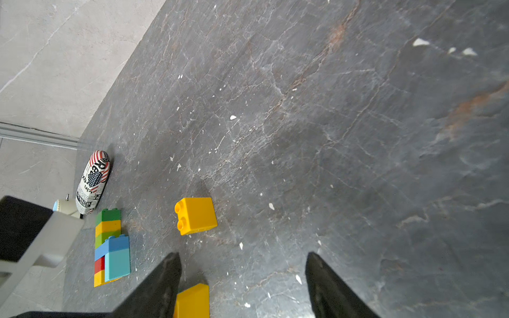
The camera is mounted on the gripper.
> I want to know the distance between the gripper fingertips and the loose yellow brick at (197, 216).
Around 4.0in
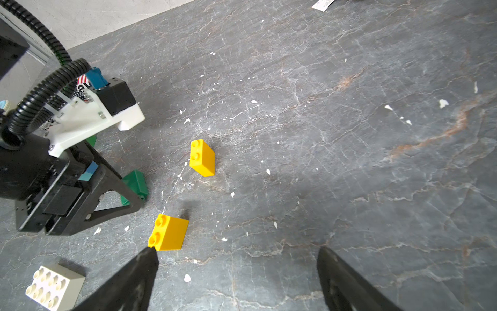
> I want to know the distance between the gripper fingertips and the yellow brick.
Around 4.7in
